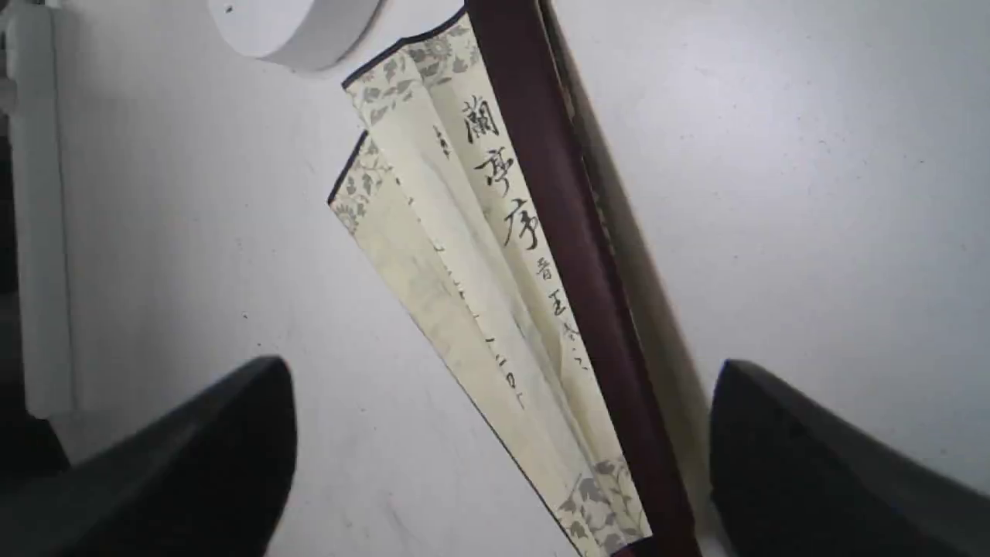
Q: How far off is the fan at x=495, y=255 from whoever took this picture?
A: 23.6 centimeters
